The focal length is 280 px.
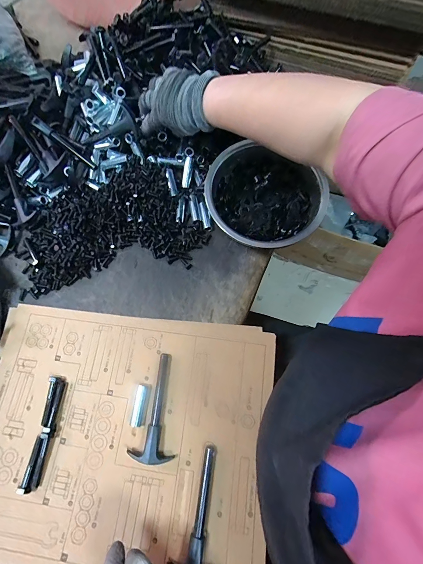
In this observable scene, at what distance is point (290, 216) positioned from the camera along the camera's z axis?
44.3 centimetres

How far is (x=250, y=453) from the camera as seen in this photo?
0.34 metres

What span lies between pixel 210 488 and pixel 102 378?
19.3 cm

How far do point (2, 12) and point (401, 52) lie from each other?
30.75 inches

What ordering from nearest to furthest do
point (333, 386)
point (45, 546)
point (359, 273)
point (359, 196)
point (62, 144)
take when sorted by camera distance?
point (333, 386) → point (359, 196) → point (45, 546) → point (62, 144) → point (359, 273)

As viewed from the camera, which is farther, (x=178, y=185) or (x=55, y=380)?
(x=178, y=185)

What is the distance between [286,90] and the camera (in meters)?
0.32

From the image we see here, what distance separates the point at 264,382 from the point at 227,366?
0.05m

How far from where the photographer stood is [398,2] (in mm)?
443

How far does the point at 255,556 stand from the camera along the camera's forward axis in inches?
12.03

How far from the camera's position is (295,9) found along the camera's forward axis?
19.16 inches

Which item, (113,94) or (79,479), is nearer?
(79,479)

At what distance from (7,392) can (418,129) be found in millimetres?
529

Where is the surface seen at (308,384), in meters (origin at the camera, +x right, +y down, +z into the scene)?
(0.094, 0.101, 0.278)

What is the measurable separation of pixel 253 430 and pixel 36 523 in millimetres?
278

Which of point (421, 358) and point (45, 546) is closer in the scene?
point (421, 358)

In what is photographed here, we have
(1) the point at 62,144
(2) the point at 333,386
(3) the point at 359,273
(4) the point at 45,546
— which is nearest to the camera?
(2) the point at 333,386

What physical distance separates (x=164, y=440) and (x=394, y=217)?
1.139 ft

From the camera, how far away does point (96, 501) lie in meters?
0.32

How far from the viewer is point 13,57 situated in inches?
22.61

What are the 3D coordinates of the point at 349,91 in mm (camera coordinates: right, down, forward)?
(133, -185, 291)

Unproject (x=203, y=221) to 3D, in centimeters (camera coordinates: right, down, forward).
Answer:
(-1.6, -9.8, 47.0)

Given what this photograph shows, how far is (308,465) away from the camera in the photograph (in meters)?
0.18
